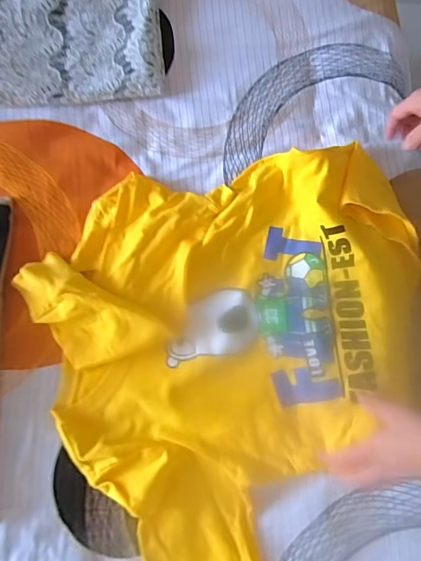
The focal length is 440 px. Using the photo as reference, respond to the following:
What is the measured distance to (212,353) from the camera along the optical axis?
591 millimetres

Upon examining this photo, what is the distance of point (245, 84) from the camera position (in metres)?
0.613

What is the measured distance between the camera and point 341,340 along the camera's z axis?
1.808ft

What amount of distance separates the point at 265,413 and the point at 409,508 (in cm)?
19.3

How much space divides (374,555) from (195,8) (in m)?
0.768

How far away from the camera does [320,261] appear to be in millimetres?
570

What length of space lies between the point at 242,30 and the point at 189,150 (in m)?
0.204

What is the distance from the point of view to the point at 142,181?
0.593 metres

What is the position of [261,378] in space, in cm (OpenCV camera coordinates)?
(6.6, 11.8, 58.8)

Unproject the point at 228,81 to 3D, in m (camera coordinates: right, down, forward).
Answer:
(0.028, -0.300, 0.614)

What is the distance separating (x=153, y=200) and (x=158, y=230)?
4.6 cm

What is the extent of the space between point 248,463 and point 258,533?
0.077 meters

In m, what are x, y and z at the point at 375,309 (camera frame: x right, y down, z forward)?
(0.196, 0.030, 0.530)

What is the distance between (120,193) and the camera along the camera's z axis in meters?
0.592

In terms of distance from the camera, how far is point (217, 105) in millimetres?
616

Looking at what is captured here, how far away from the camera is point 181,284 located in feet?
1.906

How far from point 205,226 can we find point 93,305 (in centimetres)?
17.7

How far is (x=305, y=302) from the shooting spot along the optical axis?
1.857 feet
